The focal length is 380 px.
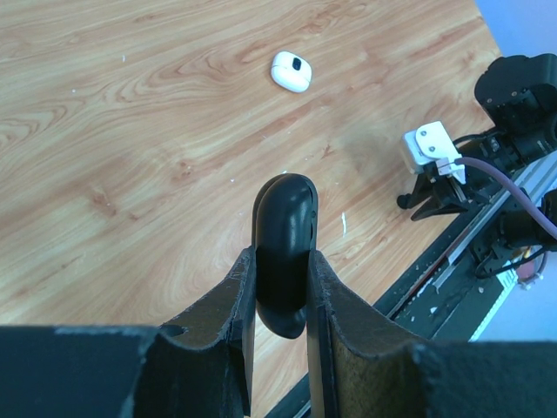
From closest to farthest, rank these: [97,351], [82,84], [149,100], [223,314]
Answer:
[97,351]
[223,314]
[82,84]
[149,100]

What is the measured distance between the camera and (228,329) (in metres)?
0.08

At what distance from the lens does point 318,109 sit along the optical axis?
514 mm

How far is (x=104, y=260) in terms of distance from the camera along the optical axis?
0.37 m

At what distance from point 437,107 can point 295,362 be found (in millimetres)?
469

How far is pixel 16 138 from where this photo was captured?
35.2cm

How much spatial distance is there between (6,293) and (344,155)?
0.41 m

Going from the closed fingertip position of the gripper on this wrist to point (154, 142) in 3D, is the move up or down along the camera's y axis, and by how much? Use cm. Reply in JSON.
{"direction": "up", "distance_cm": 9.0}

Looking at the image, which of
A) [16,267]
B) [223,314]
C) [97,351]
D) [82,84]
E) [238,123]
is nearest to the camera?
[97,351]

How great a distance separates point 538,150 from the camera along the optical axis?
389 millimetres

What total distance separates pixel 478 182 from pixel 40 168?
457 millimetres

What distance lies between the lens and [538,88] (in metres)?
0.33

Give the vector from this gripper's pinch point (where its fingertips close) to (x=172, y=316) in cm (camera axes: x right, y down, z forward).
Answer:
(-11.0, 9.1, 23.7)

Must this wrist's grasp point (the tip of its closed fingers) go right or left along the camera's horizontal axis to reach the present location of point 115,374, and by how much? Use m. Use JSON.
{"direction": "left", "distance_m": 0.016}

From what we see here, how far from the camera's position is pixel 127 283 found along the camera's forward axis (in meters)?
0.37

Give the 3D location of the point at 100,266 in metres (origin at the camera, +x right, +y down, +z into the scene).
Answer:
(-0.171, 0.056, 0.364)

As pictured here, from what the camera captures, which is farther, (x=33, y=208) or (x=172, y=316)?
(x=172, y=316)

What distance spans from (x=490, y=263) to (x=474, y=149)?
0.893 ft

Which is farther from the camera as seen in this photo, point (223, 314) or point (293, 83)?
point (293, 83)

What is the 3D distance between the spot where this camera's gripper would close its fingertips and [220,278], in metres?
0.28

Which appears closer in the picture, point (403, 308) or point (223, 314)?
point (223, 314)

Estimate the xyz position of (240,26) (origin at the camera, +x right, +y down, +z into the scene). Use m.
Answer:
(-0.048, -0.232, 0.481)

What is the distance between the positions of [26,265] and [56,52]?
0.693ft

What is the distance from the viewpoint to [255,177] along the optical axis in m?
0.45

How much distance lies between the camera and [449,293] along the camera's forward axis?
564 mm

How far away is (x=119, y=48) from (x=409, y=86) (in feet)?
1.41

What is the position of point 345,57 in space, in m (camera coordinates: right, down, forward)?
(0.098, -0.222, 0.551)
